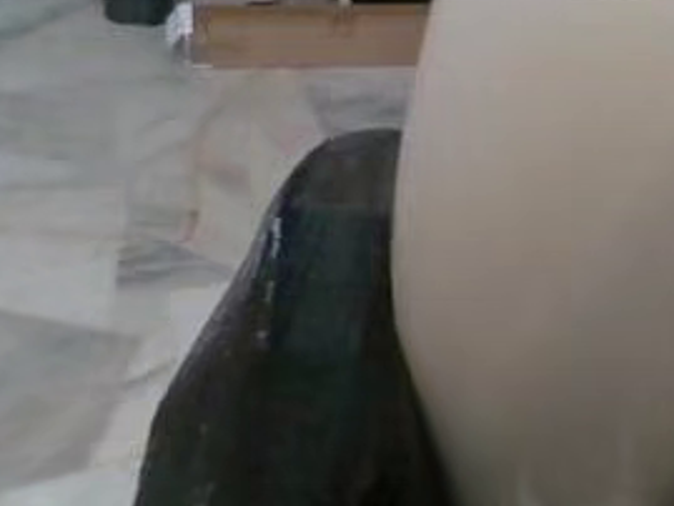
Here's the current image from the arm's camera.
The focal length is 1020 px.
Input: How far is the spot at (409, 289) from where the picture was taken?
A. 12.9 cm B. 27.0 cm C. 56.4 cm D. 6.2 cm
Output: D
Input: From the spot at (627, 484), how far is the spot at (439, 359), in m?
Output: 0.015 m
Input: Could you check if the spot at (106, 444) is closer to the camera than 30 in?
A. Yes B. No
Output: B
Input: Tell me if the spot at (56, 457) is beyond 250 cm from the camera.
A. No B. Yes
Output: A
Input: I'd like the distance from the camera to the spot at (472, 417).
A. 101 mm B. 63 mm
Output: B
